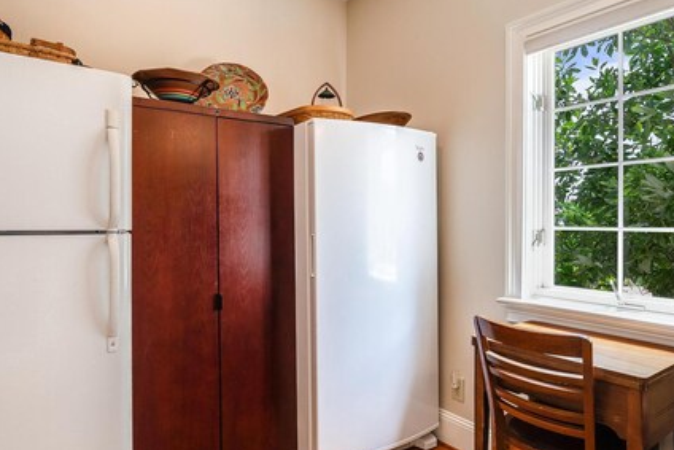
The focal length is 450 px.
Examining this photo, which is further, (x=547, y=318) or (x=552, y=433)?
(x=547, y=318)

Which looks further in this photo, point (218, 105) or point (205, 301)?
point (218, 105)

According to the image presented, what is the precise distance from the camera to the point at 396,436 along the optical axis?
2226 millimetres

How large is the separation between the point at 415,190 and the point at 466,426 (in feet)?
4.12

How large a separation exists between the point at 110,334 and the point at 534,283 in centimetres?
184

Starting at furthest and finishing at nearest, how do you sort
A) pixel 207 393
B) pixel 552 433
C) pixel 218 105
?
1. pixel 218 105
2. pixel 207 393
3. pixel 552 433

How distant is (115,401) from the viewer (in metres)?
1.56

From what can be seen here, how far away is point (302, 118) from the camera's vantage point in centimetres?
215

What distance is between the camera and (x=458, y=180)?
2406 millimetres

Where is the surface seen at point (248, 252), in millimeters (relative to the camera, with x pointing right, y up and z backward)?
(-412, -126, -2066)

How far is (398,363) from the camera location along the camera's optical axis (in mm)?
2229

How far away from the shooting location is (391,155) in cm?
221

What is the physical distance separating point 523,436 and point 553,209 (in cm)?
104

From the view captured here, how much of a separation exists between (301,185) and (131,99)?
0.78m

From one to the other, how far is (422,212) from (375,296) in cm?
52

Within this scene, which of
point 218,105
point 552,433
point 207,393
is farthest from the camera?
point 218,105

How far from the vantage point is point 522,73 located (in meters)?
2.11

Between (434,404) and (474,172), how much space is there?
1.25 meters

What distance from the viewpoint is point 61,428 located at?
1456 mm

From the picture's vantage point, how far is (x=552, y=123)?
6.95 feet

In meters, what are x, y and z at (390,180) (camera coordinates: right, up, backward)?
(0.26, 0.22, -2.21)

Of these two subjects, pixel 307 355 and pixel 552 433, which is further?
pixel 307 355

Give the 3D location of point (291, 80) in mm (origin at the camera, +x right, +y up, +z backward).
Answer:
(-297, 935, -2892)
